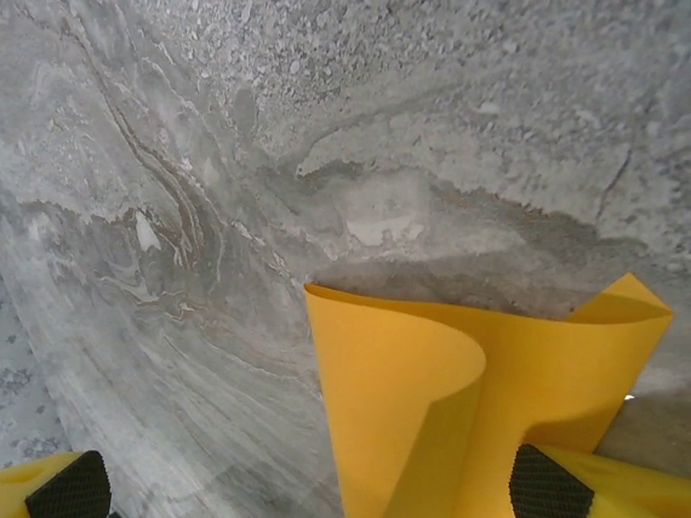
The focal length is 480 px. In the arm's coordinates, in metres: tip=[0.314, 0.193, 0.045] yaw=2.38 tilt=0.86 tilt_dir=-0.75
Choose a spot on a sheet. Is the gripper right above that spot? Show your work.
Sheet: pixel (437, 402)
Where the gripper would land: (402, 407)
Error right in the image: about 0.008 m
Error up in the image: about 0.006 m
Image right, in the arm's axes = (cos(yaw), sin(yaw)) = (cos(2.38), sin(2.38)) = (-0.724, 0.690)
Image up, in the arm's axes = (-sin(yaw), cos(yaw)) = (-0.690, -0.724)
Move = error right * image right + error up * image up = 0.008 * (-0.724, 0.690) + 0.006 * (-0.690, -0.724) = (-0.010, 0.001) m
Goal = tip + move = (0.314, 0.193) + (-0.010, 0.001) = (0.304, 0.194) m
Distance to move = sqrt((-0.010)^2 + 0.001^2) = 0.010 m
Lined up (within 0.02 m)? 0.010 < 0.02, so yes
